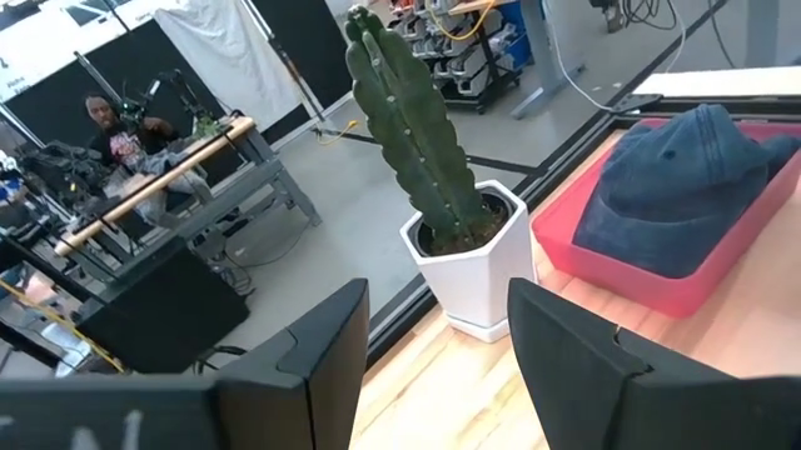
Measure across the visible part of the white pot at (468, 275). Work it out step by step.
Physical size ≈ 12.2 cm
Opposite edges: (432, 290), (530, 236)
Size in pixels = sqrt((530 - 432)^2 + (290 - 236)^2) = 112 px
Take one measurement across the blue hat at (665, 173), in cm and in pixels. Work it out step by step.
Physical size ≈ 15.3 cm
Opposite edges: (622, 137), (729, 227)
Size in pixels = sqrt((729 - 622)^2 + (227 - 137)^2) = 140 px
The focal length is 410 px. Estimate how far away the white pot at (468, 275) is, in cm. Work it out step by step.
Distance = focal length * physical size / size in pixels = 410 * 12.2 / 112 = 44.7 cm
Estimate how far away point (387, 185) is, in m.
2.963
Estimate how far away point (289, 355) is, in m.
0.065
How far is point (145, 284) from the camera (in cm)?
212.3
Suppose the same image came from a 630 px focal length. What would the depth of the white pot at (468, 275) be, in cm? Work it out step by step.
Distance = focal length * physical size / size in pixels = 630 * 12.2 / 112 = 68.6 cm
